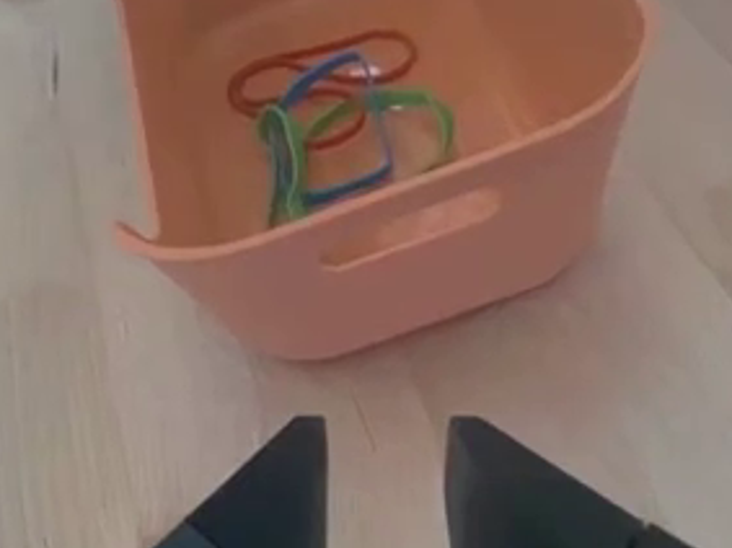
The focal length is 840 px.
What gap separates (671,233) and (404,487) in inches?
4.47

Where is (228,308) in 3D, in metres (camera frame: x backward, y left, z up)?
(-0.223, 0.037, -0.009)

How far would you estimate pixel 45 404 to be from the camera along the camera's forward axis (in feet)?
0.913

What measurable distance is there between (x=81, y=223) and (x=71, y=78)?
0.307 ft

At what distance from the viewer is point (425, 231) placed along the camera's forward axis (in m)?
0.225

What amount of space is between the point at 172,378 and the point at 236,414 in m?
0.029

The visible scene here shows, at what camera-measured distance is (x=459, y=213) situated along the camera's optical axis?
22.1 centimetres

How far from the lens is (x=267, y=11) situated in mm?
360

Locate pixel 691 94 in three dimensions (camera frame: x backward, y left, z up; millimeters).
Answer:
(-298, -109, 60)

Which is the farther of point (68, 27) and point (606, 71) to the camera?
point (68, 27)

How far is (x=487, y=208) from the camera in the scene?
0.222 m

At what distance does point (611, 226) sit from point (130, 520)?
175mm

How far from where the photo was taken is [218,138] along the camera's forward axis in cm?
33.0

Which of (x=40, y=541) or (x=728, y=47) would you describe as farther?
(x=728, y=47)

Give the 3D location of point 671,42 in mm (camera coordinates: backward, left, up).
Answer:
(-314, -108, 82)

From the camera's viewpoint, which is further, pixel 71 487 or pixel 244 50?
pixel 244 50

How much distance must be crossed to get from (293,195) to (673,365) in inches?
5.36

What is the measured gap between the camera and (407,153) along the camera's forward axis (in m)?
0.305

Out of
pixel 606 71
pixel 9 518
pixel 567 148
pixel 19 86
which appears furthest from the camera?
pixel 19 86

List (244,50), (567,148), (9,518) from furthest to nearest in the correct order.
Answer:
(244,50) → (9,518) → (567,148)

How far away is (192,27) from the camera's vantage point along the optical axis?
1.149 feet

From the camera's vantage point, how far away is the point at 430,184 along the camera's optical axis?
199 millimetres

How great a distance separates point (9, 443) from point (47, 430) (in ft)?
0.048
